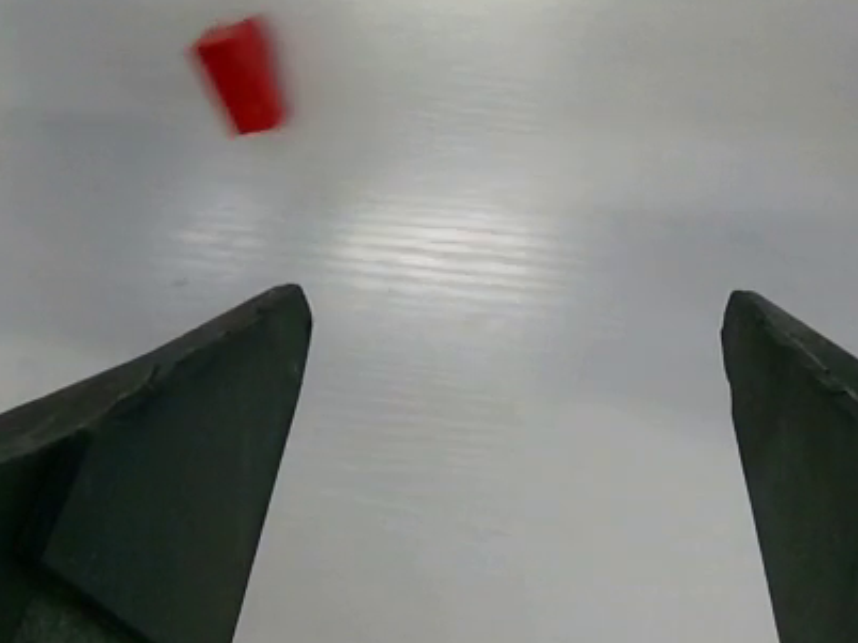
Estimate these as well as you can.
What is the projected distance from the fingertips to the small red lego at (237, 58) along the approach direction (centimeters)? A rough figure will do. Digits only. 11
